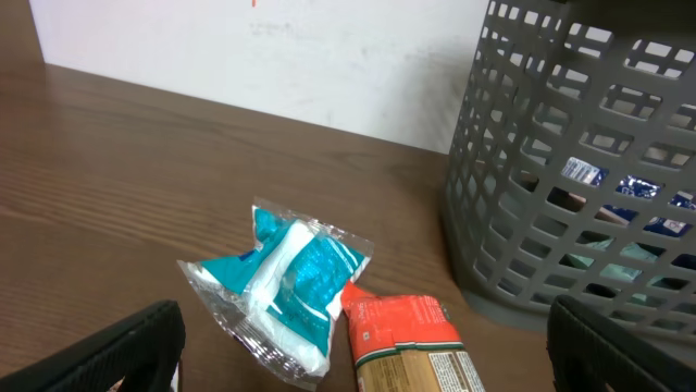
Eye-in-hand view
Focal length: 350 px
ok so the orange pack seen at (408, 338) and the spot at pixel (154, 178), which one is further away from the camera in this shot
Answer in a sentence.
Between the orange pack seen at (408, 338) and the spot at pixel (154, 178), the more distant from the lens is the spot at pixel (154, 178).
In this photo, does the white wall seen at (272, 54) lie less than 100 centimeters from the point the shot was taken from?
Yep.
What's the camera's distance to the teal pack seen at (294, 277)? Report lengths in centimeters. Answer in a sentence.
The distance from the camera to the teal pack seen at (294, 277) is 25.4 centimeters.
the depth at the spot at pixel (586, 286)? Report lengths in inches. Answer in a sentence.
In camera coordinates, the spot at pixel (586, 286) has a depth of 10.7 inches.
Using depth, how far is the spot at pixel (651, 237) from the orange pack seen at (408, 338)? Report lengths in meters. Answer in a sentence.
The vector from the spot at pixel (651, 237) to the orange pack seen at (408, 338) has a length of 0.173 meters.
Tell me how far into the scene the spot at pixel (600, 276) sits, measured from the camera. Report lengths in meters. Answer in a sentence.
The camera is separated from the spot at pixel (600, 276) by 0.255 meters.
